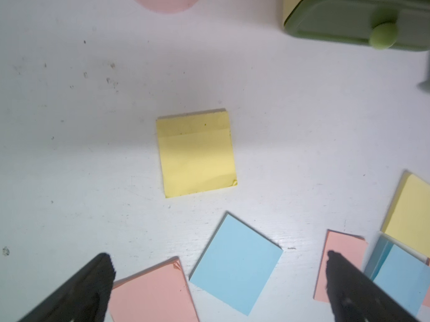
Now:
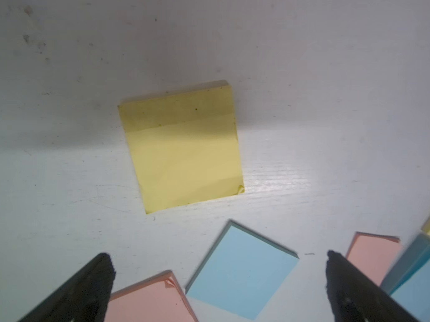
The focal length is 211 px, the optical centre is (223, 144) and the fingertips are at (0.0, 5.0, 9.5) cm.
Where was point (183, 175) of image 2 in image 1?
[194, 170]
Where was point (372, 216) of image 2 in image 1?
[338, 215]
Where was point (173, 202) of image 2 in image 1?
[185, 190]
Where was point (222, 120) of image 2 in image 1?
[222, 133]
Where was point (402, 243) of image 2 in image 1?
[368, 241]
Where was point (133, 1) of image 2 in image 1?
[173, 61]
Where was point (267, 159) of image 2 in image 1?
[253, 163]
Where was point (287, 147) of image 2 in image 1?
[266, 154]
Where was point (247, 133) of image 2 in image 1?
[238, 143]
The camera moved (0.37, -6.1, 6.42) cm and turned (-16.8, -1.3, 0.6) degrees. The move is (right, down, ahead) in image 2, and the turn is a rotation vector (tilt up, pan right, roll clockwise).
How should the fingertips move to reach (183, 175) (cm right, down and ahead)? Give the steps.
Match in image 1: (194, 170)
Lens distortion: small
Without the rotation = (194, 170) rotated by (16.8, 1.3, -0.6) degrees = (199, 108)
Disparity in y = 108 - 175 = -67 px
Pixels from centre = 108 - 144 = -36 px
Depth = (focal length × move down - pixels from centre × move ahead) / disparity = (211 × (-6.1) - (-36) × 6.42) / (-67) = (-1287.1 - (-231.12)) / (-67) = -1055.98 / (-67) = 15.8 cm
Right of the camera = (x - centre x) × depth / focal length = (183 - 223) × 15.8 / 211 = -3.0 cm
Down from the camera = (y - centre y) × depth / focal length = (175 - 144) × 15.8 / 211 = 2.3 cm
Offset = (right, down, depth) - fingertips = (-3.0, 2.3, 15.8) - (0.0, 5.0, 9.5) = (-3.0, -2.7, 6.3) cm
Between the fingers? no
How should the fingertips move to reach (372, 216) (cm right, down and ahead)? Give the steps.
Match in image 1: (338, 215)
Lens distortion: small
Without the rotation = (338, 215) rotated by (16.8, 1.3, -0.6) degrees = (339, 150)
Disparity in y = 150 - 216 = -66 px
Pixels from centre = 150 - 144 = 6 px
Depth = (focal length × move down - pixels from centre × move ahead) / disparity = (211 × (-6.1) - 6 × 6.42) / (-66) = (-1287.1 - 38.52) / (-66) = -1325.62 / (-66) = 20.1 cm
Right of the camera ≈ 14.2 cm
Down from the camera ≈ 6.5 cm
Offset = (right, down, depth) - fingertips = (14.2, 6.5, 20.1) - (0.0, 5.0, 9.5) = (14.2, 1.5, 10.6) cm
Between the fingers? no
